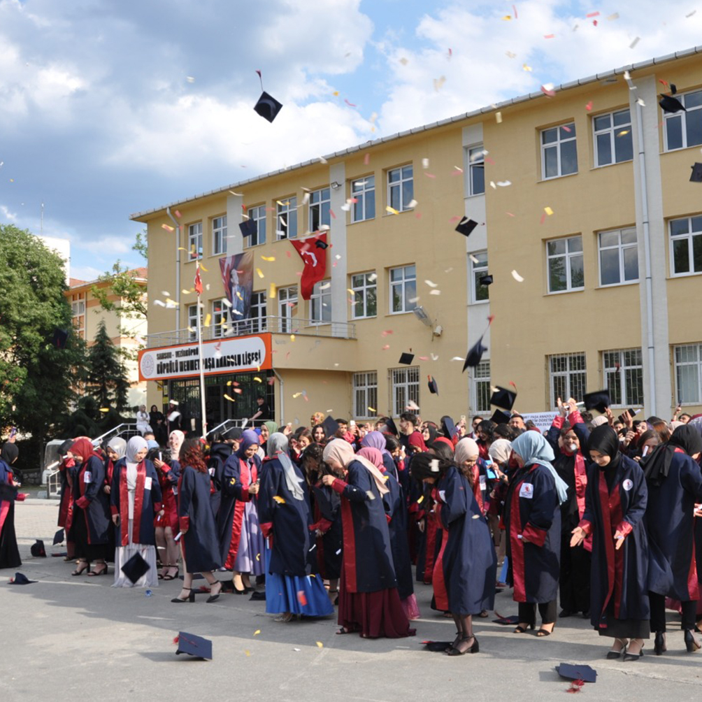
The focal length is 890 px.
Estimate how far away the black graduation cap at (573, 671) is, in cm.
629.3
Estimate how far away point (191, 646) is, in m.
7.146
